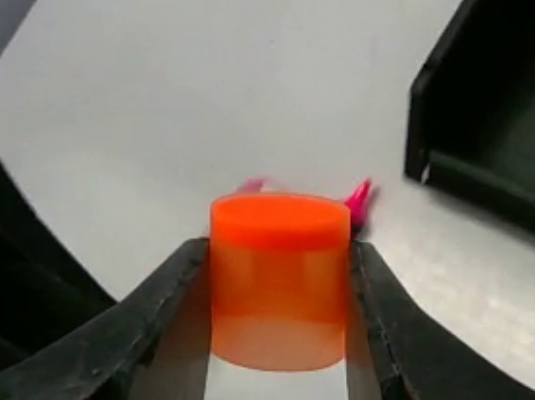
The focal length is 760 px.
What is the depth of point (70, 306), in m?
0.252
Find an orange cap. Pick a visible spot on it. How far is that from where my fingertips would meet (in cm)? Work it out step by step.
Where the fingertips would meet: at (277, 262), depth ~ 14.9 cm
Orange cap: at (280, 247), depth ~ 13.4 cm
Forward = object depth - fingertip depth = 13.4 - 14.9 = -1.5 cm
Right of the fingertips ~ 0.1 cm
Down from the fingertips ~ -0.5 cm
Straight-line distance = sqrt(forward**2 + right**2 + down**2) = sqrt((-1.5)**2 + 0.1**2 + (-0.5)**2) = 1.6 cm
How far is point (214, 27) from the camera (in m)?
0.622
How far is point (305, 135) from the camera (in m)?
0.544
